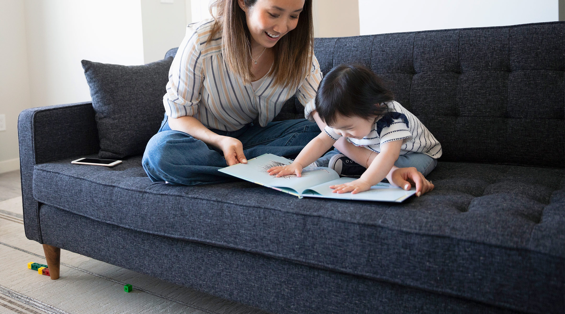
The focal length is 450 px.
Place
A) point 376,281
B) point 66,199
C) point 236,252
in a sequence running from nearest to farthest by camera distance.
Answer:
1. point 376,281
2. point 236,252
3. point 66,199

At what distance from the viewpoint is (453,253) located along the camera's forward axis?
79 centimetres

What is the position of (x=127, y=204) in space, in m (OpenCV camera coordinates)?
(-0.42, 0.13, 1.20)

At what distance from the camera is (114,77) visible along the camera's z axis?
1.63 metres

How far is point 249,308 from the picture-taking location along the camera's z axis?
1298 millimetres

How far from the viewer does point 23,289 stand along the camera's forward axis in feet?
4.73

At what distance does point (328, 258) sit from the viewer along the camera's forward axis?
925mm

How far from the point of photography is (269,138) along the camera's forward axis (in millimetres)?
1476

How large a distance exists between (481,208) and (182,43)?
0.94 metres

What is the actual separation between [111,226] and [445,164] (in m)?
1.02

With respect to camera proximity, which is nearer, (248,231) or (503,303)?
(503,303)

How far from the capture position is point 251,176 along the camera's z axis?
1070 millimetres

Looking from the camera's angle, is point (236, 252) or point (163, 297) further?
point (163, 297)

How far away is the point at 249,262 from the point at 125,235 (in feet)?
1.36

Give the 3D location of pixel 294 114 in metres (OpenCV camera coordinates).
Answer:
(0.05, -0.16, 1.73)

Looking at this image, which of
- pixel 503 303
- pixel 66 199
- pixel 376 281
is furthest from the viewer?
pixel 66 199

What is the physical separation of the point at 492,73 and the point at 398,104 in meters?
0.38

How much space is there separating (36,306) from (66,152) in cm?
52

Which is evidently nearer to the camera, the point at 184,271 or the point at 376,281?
the point at 376,281

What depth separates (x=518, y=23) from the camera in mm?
1881

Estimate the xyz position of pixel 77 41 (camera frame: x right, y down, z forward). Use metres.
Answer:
(-1.42, -0.80, 3.08)

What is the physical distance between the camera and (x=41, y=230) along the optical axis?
58.7 inches

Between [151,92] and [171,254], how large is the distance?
755mm
